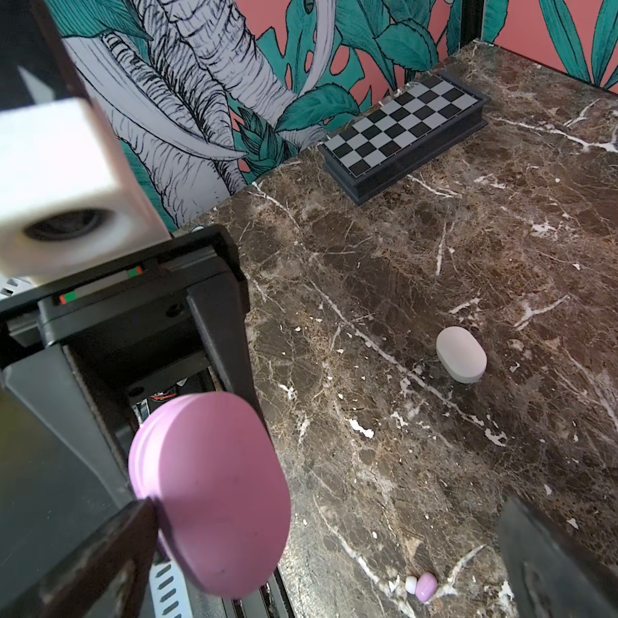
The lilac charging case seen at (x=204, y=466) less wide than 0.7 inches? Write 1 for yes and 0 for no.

0

